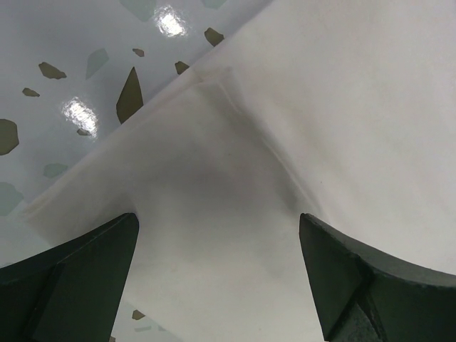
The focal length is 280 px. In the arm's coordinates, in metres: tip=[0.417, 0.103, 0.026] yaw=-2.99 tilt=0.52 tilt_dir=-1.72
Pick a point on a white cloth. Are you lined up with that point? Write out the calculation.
White cloth: at (326, 120)
Where the gripper would land: (214, 207)
Gap right in the picture ≈ 0.063 m
Gap up in the picture ≈ 0.049 m
Picture right, in the arm's axes = (cos(yaw), sin(yaw)) = (cos(-2.99), sin(-2.99)) = (-0.989, -0.151)
Picture up, in the arm's axes = (-sin(yaw), cos(yaw)) = (0.151, -0.989)
Move = gap right × picture right + gap up × picture up = 0.063 × (-0.989, -0.151) + 0.049 × (0.151, -0.989) = (-0.055, -0.058) m
Goal = tip + move = (0.417, 0.103) + (-0.055, -0.058) = (0.362, 0.045) m
Length of the move = √((-0.055)² + (-0.058)²) = 0.080 m
Lined up (within 0.02 m)? 0.080 ≥ 0.02, so no
